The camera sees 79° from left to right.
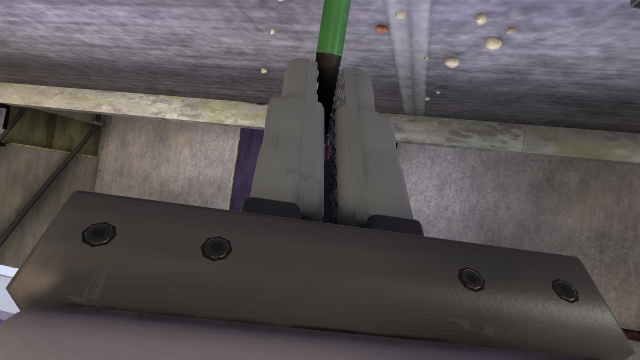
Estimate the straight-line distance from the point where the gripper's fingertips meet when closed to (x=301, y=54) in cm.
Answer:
42.0

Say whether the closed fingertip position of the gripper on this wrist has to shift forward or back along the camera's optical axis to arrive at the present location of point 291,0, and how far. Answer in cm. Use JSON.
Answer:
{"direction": "forward", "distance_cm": 24.4}

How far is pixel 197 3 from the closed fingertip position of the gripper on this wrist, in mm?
350

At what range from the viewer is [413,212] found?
1.369m

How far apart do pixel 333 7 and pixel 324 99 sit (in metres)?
0.033

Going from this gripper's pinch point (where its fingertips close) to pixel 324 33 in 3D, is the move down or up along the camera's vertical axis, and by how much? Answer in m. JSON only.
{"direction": "up", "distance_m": 0.022}

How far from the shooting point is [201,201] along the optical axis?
1548mm

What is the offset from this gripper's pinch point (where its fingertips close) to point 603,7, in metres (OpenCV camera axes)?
(0.243, -0.116, 0.184)

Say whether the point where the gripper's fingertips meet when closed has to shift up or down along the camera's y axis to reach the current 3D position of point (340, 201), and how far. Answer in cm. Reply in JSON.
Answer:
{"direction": "down", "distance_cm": 3.7}

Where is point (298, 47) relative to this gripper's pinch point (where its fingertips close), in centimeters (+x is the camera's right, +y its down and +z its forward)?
(-3.0, -14.5, 36.9)

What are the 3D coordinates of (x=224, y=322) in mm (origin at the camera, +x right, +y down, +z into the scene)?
(-14, 20, 55)

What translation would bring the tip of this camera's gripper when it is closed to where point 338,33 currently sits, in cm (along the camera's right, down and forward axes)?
(0.6, -2.2, -0.6)

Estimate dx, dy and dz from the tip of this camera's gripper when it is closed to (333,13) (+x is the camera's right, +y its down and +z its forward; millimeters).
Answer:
(4, -29, -8)

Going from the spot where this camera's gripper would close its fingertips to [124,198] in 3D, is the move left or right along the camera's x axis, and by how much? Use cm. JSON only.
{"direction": "left", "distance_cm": 3.4}

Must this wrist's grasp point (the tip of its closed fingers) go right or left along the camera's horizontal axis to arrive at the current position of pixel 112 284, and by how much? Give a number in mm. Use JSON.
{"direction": "left", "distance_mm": 30}

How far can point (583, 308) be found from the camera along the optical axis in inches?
2.63

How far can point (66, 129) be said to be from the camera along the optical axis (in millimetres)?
1505

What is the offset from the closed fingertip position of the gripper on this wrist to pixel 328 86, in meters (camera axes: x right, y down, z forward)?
(0.002, -0.003, -0.002)
